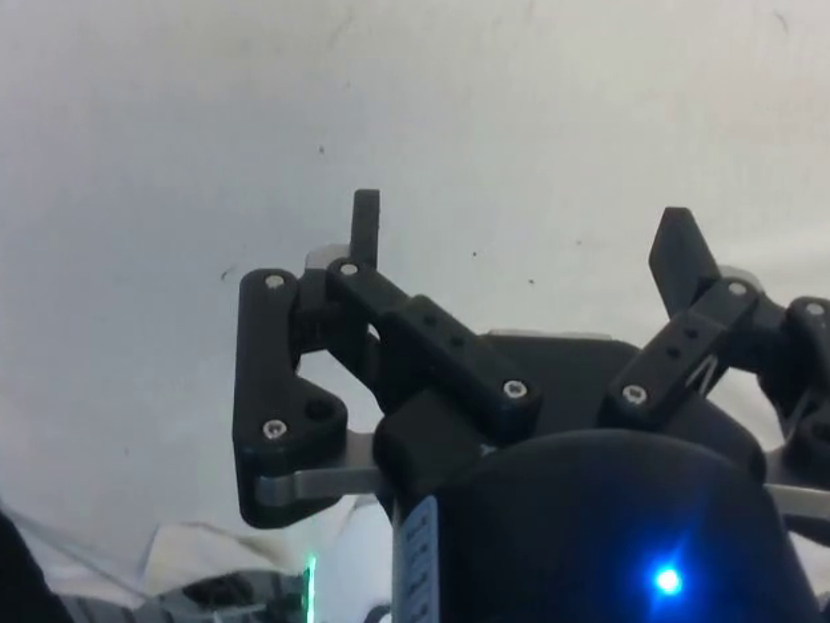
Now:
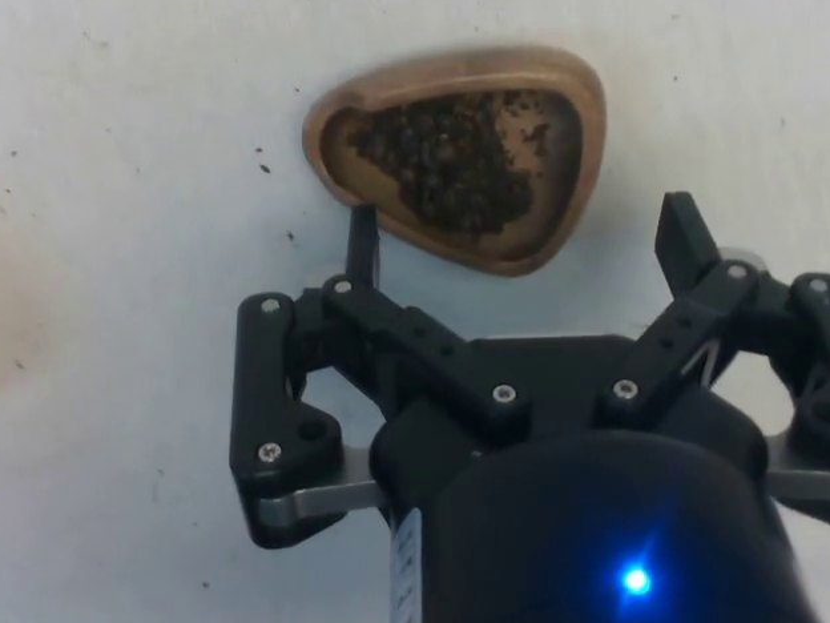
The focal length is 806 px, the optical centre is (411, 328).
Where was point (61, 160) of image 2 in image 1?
out of view
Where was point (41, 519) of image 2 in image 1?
[219, 36]
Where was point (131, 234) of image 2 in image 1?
out of view
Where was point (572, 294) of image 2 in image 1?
out of view
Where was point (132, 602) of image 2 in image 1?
[250, 152]
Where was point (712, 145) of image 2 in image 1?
out of view
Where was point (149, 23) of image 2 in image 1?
out of view
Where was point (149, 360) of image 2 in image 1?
out of view
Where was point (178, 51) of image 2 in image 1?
out of view
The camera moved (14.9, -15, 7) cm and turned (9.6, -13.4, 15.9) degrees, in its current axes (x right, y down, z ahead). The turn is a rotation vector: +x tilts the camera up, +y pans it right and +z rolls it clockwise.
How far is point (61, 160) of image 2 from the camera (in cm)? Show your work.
Same point in image 1: out of view, so can't triangulate
Depth by eye ≈ 28.2 cm
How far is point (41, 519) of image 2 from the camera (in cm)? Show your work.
Same point in image 1: (219, 36)
Lens distortion: small
With the camera's turn undone = (219, 36) rotated by (-9.6, 13.4, -15.9) degrees = (364, 221)
Disparity in x = 364 - 41 = 323 px
Pixels from centre = 364 - 411 = -47 px
Depth = (focal length · move right - pixels from centre · move ahead) / disparity = (806 · 14.9 - (-47) · 7) / 323 = (12009.4 - (-329)) / 323 = 12338.4 / 323 = 38.2 cm
